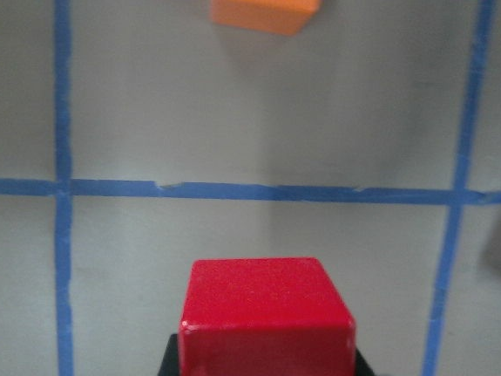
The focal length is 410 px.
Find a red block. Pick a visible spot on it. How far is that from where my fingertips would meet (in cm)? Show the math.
Where the fingertips would meet: pixel (258, 354), depth ≈ 16.0 cm
Red block: pixel (266, 335), depth ≈ 11.2 cm
Forward = object depth − fingertip depth = 11.2 − 16.0 = -4.8 cm
Right of the fingertips ≈ -0.1 cm
Down from the fingertips ≈ -2.3 cm
Straight-line distance = √(forward² + right² + down²) = √((-4.8)² + (-0.1)² + (-2.3)²) = 5.3 cm
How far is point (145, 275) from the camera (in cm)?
29.4
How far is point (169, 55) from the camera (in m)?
0.264
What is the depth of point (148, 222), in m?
0.286
